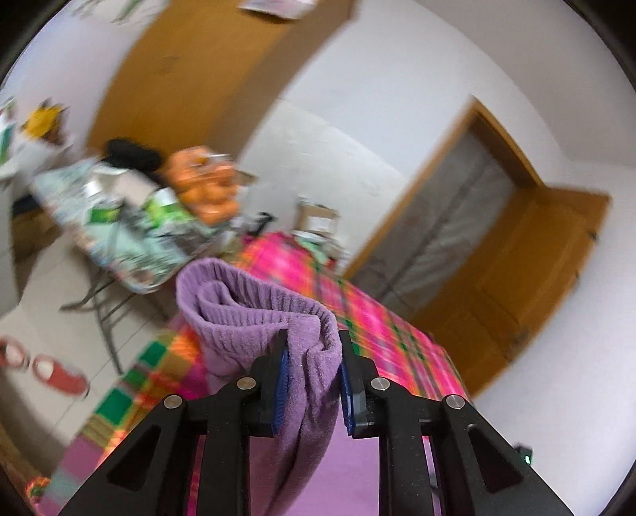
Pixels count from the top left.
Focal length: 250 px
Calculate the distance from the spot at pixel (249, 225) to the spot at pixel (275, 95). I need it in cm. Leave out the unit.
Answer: 80
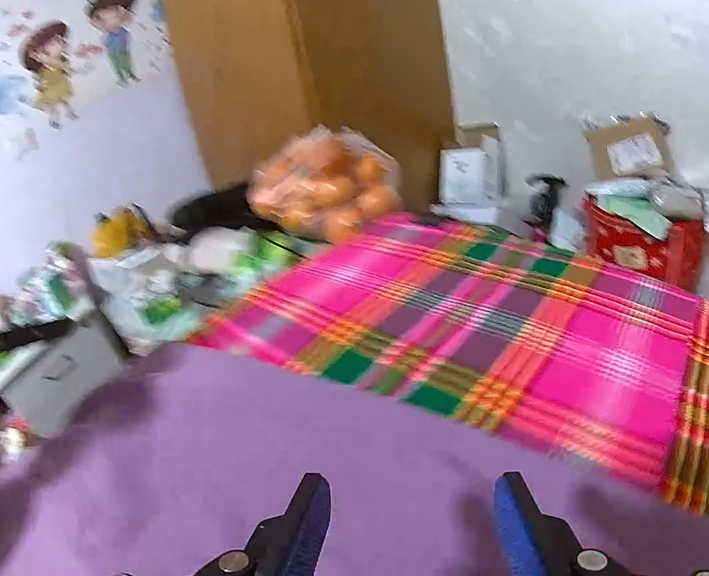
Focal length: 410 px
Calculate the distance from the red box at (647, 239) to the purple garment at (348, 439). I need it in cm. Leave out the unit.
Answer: 84
